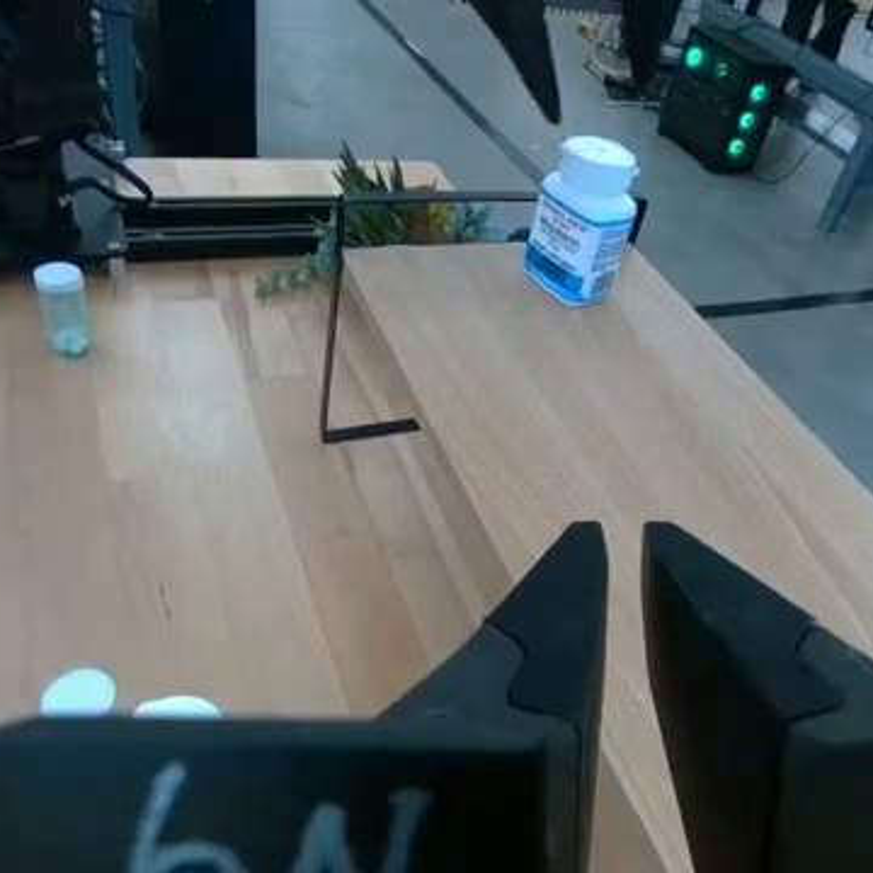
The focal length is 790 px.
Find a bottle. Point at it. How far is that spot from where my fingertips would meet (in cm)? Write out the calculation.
Where the fingertips would meet: pixel (617, 563), depth ~ 10.9 cm
Bottle: pixel (583, 219), depth ~ 42.8 cm
Forward = object depth - fingertip depth = 42.8 - 10.9 = 31.9 cm
Right of the fingertips ~ 1.3 cm
Down from the fingertips ~ -13.3 cm
Straight-line distance = sqrt(forward**2 + right**2 + down**2) = sqrt(31.9**2 + 1.3**2 + (-13.3)**2) = 34.6 cm
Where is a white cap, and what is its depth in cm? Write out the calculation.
Location: (600, 170)
Opposite edges: (561, 166), (636, 166)
Apparent size = 636 - 561 = 75 px
True size ~ 4.0 cm
Depth = focal length * true size / apparent size = 790 * 4.0 / 75 = 42.1 cm
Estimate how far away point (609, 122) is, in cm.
373.7
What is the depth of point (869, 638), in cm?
31.2
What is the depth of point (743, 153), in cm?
354.2
